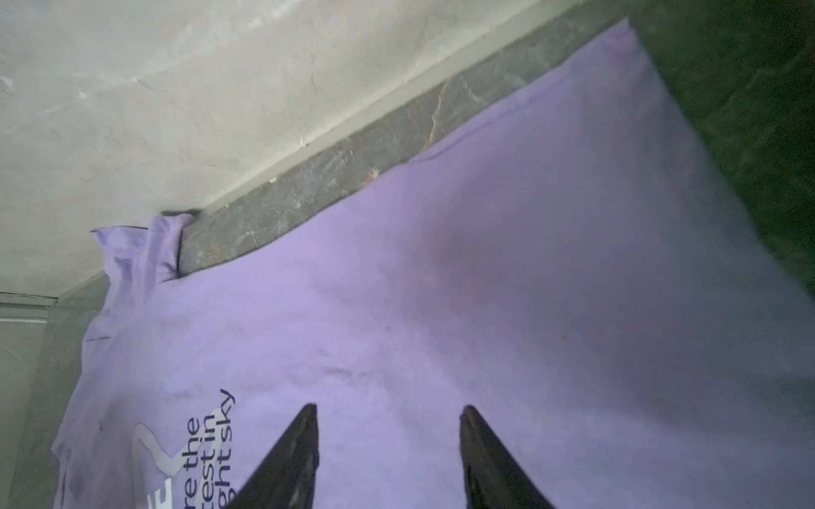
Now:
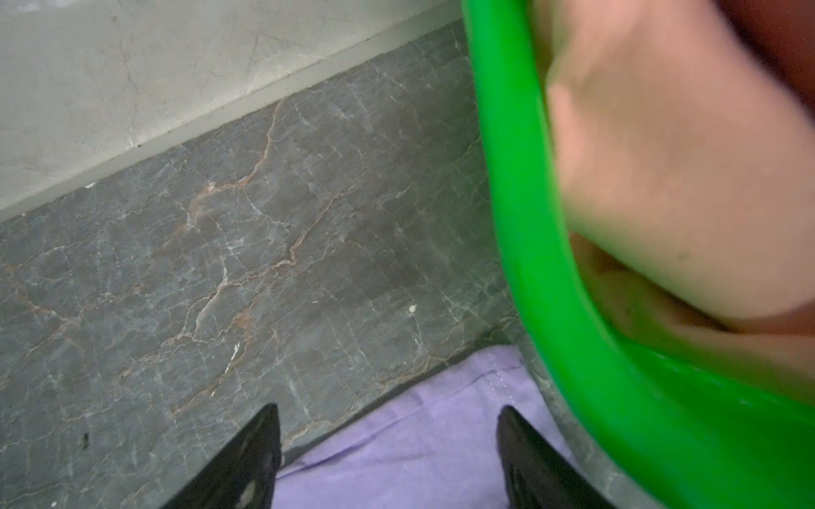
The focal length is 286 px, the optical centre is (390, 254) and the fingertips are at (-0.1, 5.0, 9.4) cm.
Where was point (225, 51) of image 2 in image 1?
[395, 39]
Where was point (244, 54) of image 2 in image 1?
[411, 40]
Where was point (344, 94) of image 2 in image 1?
[525, 61]
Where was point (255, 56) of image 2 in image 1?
[421, 40]
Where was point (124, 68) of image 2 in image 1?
[309, 70]
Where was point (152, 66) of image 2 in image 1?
[330, 65]
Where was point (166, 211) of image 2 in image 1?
[334, 199]
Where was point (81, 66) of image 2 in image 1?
[280, 72]
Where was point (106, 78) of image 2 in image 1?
[295, 82]
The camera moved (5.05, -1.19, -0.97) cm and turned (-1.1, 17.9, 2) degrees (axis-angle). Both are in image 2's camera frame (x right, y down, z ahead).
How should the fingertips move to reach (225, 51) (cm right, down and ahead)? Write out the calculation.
Same point in image 1: (395, 39)
Lens distortion: small
With the camera's turn undone = (395, 39) rotated by (1.1, -17.9, -2) degrees = (294, 21)
Shift in x = 294 - 225 = 69 px
Pixels from centre = 294 - 390 = -96 px
Depth = (focal length × move right - pixels from centre × move ahead) / shift = (286 × 5.05 - (-96) × (-0.97)) / 69 = (1444.3 - 93.12) / 69 = 1351.18 / 69 = 19.6 cm
Right of the camera ≈ -11.3 cm
Down from the camera ≈ -13.1 cm
From the fingertips = (right, down, depth) - fingertips = (-11.3, -13.1, 19.6) - (-0.1, 5.0, 9.4) = (-11.2, -18.1, 10.2) cm
Between the fingers? no
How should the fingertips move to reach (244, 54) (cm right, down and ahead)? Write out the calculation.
Same point in image 1: (411, 40)
Lens distortion: small
With the camera's turn undone = (411, 40) rotated by (1.1, -17.9, -2) degrees = (312, 25)
Shift in x = 312 - 244 = 68 px
Pixels from centre = 312 - 390 = -78 px
Depth = (focal length × move right - pixels from centre × move ahead) / shift = (286 × 5.05 - (-78) × (-0.97)) / 68 = (1444.3 - 75.66) / 68 = 1368.64 / 68 = 20.1 cm
Right of the camera ≈ -10.3 cm
Down from the camera ≈ -13.2 cm
From the fingertips = (right, down, depth) - fingertips = (-10.3, -13.2, 20.1) - (-0.1, 5.0, 9.4) = (-10.2, -18.2, 10.7) cm
Between the fingers? no
